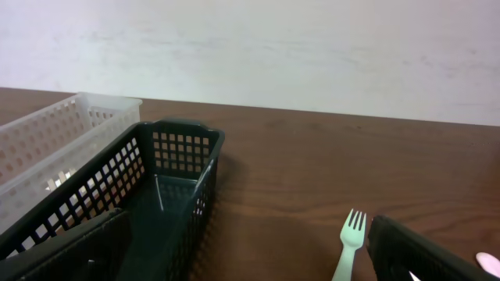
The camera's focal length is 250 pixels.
Question: Is the white utensil handle less than 20 inches away from the gripper tips or not?
Answer: yes

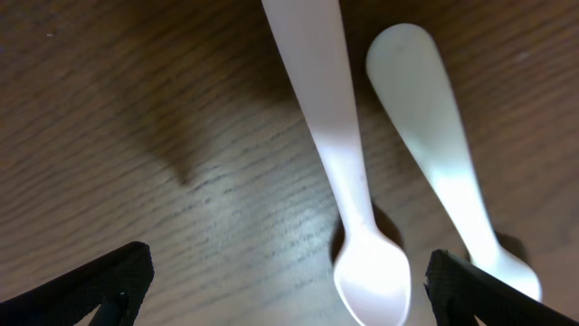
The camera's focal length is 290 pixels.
Question: Is the white spoon at (404, 68) less than 7.3 inches away from the gripper tips or not?
Answer: yes

